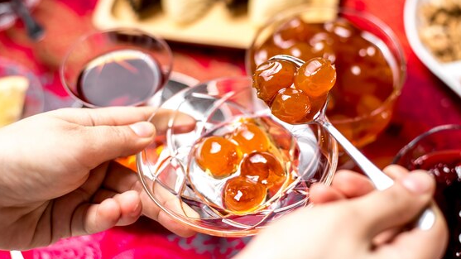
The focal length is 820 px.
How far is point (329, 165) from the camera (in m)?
0.467
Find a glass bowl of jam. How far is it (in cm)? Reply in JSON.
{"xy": [231, 160], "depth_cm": 48.4}
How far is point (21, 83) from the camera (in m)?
0.591
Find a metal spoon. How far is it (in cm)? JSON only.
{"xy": [356, 152], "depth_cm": 42.4}
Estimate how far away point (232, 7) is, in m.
0.625
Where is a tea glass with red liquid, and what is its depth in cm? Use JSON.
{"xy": [117, 71], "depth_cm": 57.7}
